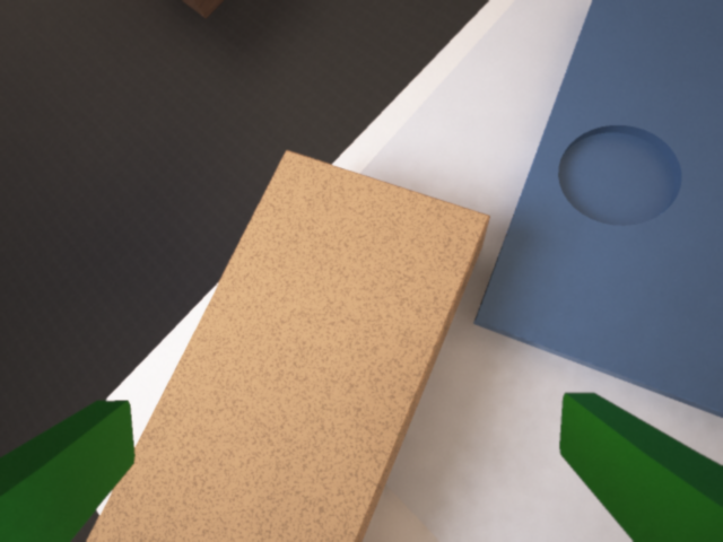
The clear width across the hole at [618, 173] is 1.9 inches.
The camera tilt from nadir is 19°.
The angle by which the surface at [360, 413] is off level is 0°.
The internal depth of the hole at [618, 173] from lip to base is 0.2 inches.
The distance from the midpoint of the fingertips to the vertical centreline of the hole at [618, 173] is 5.6 inches.
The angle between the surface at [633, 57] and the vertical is 90°.
